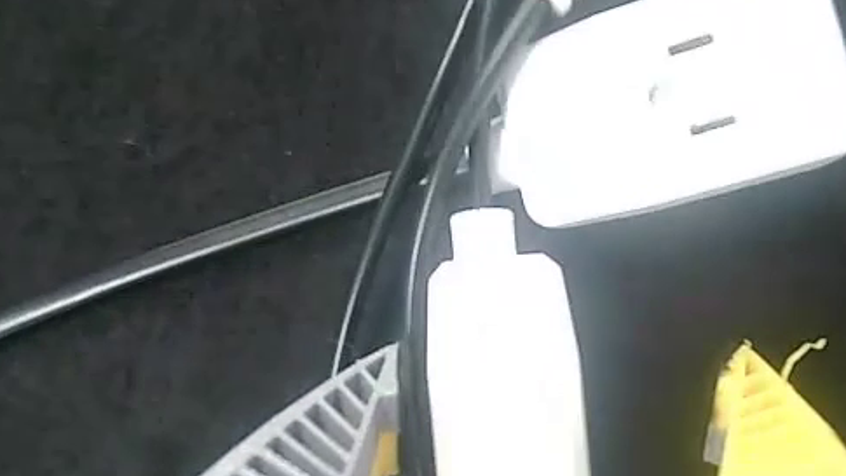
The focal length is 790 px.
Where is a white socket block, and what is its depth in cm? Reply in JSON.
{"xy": [691, 95], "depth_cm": 11.4}
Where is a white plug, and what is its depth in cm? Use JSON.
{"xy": [504, 445], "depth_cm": 10.3}
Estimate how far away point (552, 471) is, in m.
0.103
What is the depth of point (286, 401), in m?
0.138
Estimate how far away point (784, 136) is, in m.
0.113
